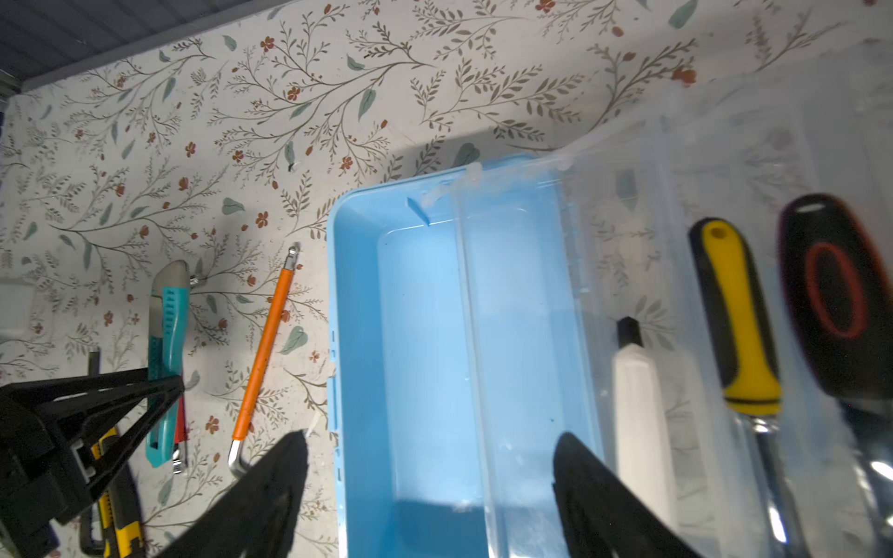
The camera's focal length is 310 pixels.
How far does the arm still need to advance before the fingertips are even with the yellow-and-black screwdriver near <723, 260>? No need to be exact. 4 cm
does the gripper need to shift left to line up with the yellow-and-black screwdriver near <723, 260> No
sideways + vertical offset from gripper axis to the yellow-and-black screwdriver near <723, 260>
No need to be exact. Right: 11 cm / up: 4 cm
